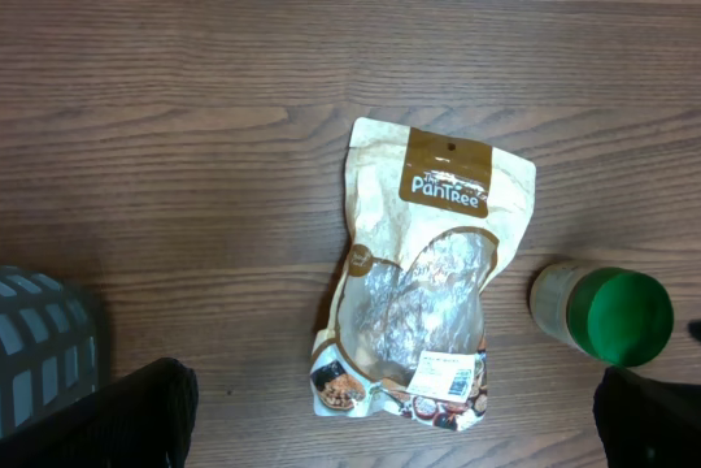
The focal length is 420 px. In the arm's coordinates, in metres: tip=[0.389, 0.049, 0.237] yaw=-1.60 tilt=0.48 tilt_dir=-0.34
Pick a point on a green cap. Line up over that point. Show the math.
Green cap: at (619, 311)
Where the gripper would land: (346, 280)
Error right in the image ≈ 0.176 m
Error up in the image ≈ -0.016 m
Image right, in the arm's axes = (cos(yaw), sin(yaw)) = (cos(-1.60), sin(-1.60)) = (-0.029, -1.000)
Image up, in the arm's axes = (-sin(yaw), cos(yaw)) = (1.000, -0.029)
Move = error right × image right + error up × image up = 0.176 × (-0.029, -1.000) + (-0.016) × (1.000, -0.029) = (-0.021, -0.176) m
Goal = tip + move = (0.389, 0.049) + (-0.021, -0.176) = (0.368, -0.127) m
Distance to move = √((-0.021)² + (-0.176)²) = 0.177 m
Lined up before moving (within 0.02 m)? 0.177 ≥ 0.02, so no
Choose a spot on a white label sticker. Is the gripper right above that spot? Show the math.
White label sticker: at (444, 376)
Where the gripper would land: (346, 280)
Error right in the image ≈ 0.073 m
Error up in the image ≈ -0.072 m
Image right, in the arm's axes = (cos(yaw), sin(yaw)) = (cos(-1.60), sin(-1.60)) = (-0.029, -1.000)
Image up, in the arm's axes = (-sin(yaw), cos(yaw)) = (1.000, -0.029)
Move = error right × image right + error up × image up = 0.073 × (-0.029, -1.000) + (-0.072) × (1.000, -0.029) = (-0.074, -0.071) m
Goal = tip + move = (0.389, 0.049) + (-0.074, -0.071) = (0.315, -0.022) m
Distance to move = √((-0.074)² + (-0.071)²) = 0.103 m
Lined up (within 0.02 m)? 0.103 ≥ 0.02, so no
